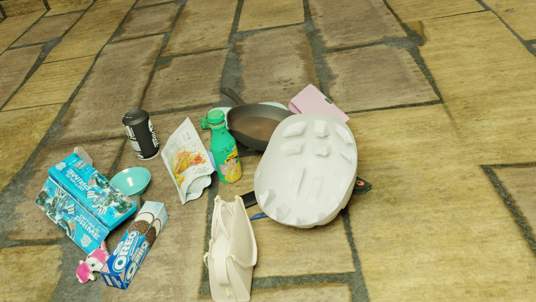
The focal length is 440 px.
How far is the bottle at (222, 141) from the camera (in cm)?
116.8
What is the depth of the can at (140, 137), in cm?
135.8
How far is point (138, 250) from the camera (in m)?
1.034
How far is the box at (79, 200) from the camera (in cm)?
112.5
